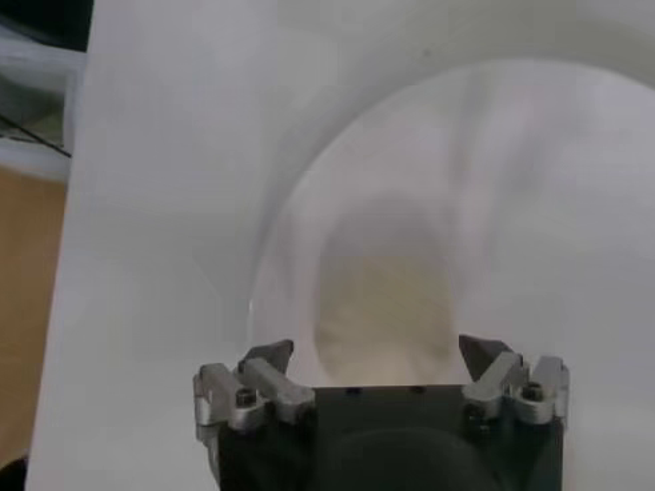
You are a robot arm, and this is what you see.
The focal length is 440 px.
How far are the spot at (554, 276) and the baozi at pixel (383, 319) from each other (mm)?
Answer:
Close to 109 millimetres.
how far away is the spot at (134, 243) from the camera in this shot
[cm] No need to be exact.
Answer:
Approximately 28 centimetres.
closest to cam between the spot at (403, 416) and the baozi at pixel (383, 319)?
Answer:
The spot at (403, 416) is closest.
